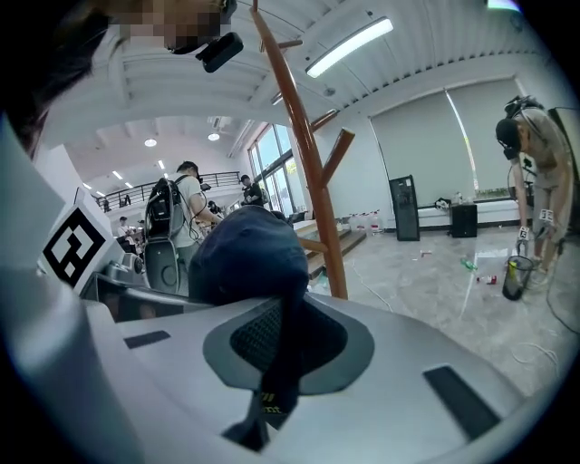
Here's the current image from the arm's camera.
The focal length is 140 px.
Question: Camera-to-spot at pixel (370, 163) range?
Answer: ~2.62m

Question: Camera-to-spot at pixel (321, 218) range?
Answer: ~0.23m

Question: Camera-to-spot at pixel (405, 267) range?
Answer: ~1.36m

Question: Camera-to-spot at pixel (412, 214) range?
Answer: ~1.85m

